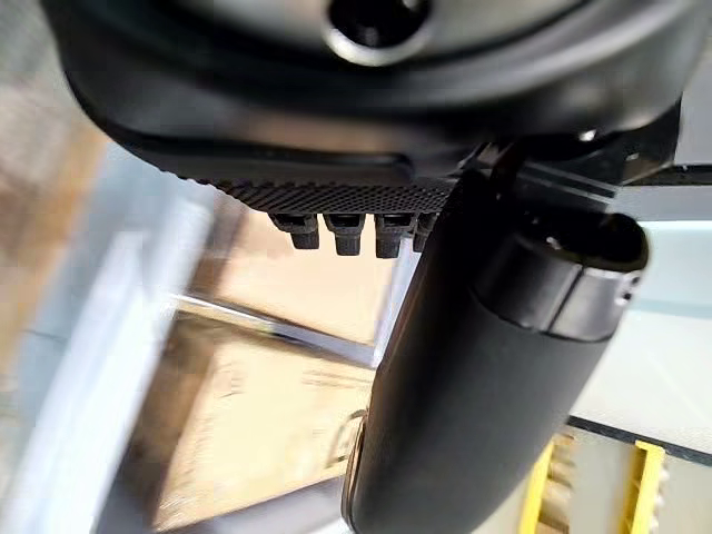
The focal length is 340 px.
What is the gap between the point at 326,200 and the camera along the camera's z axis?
0.090 metres

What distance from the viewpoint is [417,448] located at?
0.231ft

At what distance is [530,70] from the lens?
0.040m

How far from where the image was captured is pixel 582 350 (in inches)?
2.17

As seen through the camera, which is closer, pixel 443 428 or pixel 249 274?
pixel 443 428

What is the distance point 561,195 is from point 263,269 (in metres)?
0.313

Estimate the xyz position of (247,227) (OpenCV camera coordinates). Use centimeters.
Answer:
(-11.4, -5.4, 31.5)

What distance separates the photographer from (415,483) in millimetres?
76

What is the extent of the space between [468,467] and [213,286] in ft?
0.934

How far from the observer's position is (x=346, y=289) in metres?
0.452

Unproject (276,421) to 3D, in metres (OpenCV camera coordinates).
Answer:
(-0.095, 0.138, 0.345)

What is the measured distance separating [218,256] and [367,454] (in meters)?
0.275

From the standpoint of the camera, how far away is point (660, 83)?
0.134 ft

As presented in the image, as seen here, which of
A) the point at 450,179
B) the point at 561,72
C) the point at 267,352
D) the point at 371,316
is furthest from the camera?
the point at 371,316

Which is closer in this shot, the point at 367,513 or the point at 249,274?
the point at 367,513

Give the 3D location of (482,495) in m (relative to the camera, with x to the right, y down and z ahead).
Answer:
(0.025, 0.047, 0.076)

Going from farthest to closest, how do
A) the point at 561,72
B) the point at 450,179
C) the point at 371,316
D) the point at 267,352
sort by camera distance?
1. the point at 371,316
2. the point at 267,352
3. the point at 450,179
4. the point at 561,72

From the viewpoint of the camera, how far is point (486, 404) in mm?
62

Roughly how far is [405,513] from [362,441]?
19mm

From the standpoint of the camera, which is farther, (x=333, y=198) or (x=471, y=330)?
(x=333, y=198)

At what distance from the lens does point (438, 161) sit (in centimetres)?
5.6

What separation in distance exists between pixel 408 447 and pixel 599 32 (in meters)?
0.073

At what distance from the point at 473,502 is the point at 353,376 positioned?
0.372 m
